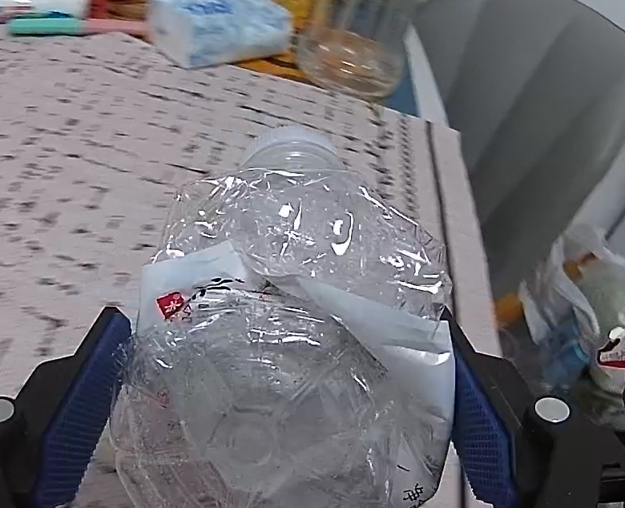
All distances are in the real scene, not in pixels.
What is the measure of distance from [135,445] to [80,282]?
177 mm

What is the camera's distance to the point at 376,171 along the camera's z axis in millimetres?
416

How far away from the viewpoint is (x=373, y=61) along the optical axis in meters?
0.490

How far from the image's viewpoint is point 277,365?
99 millimetres

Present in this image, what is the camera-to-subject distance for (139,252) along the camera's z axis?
0.937ft

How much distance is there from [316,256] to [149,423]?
0.181 feet

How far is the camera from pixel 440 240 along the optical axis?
371mm

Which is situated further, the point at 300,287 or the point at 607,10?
the point at 607,10

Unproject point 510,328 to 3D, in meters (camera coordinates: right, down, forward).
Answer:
(0.495, 0.197, 1.156)

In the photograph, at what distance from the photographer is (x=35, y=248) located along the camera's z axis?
0.262m

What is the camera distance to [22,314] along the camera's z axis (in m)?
0.231

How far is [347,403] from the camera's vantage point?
10.2 centimetres

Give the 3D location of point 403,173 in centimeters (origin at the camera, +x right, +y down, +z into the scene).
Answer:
(8.1, -7.0, 42.6)

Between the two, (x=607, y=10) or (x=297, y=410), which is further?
(x=607, y=10)

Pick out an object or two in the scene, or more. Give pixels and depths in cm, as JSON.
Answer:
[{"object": "bottle", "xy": [289, 395], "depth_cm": 10.0}]

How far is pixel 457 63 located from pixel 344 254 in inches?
32.06

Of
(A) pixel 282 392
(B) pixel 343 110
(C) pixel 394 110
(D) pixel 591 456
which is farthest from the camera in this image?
(C) pixel 394 110
